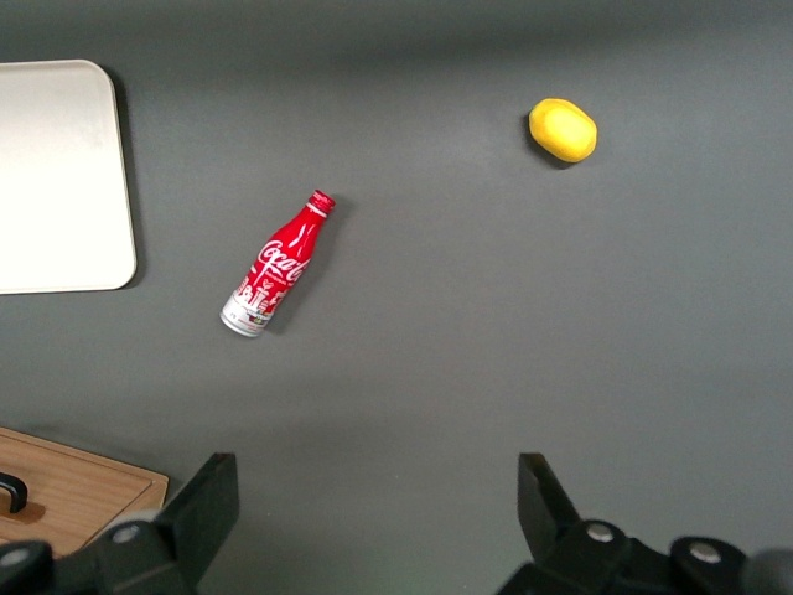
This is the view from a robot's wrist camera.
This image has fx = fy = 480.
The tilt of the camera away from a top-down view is 8 degrees.
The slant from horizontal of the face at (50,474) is 90 degrees.
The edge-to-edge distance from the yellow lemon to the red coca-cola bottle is 0.234 m.
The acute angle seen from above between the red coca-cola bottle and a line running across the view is 53 degrees.
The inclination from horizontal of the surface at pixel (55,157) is 0 degrees.
